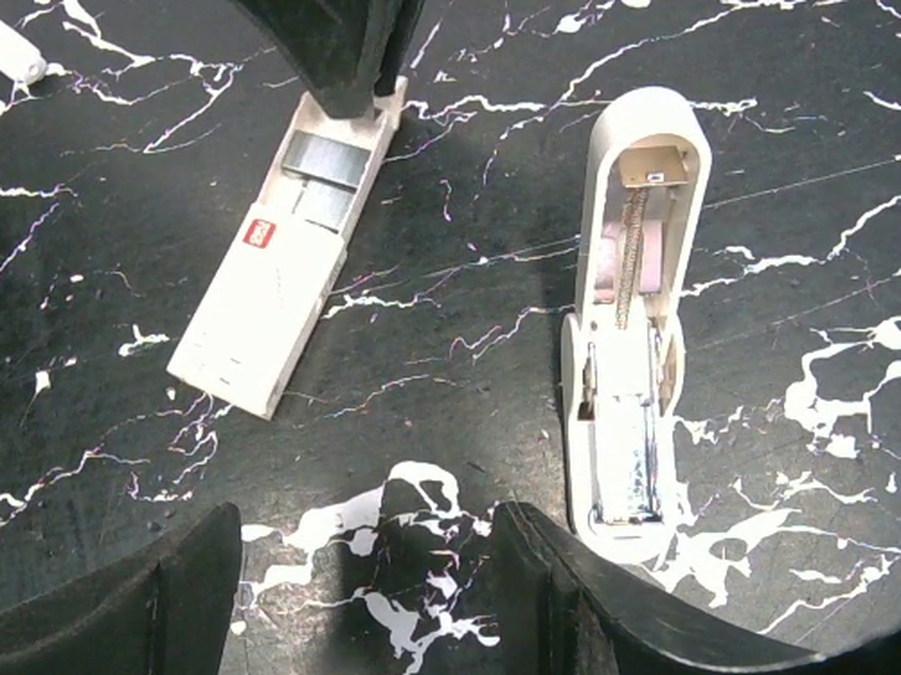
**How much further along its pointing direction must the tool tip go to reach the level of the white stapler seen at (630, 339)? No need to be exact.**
Approx. 50 millimetres

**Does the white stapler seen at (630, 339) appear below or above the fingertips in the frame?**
Above

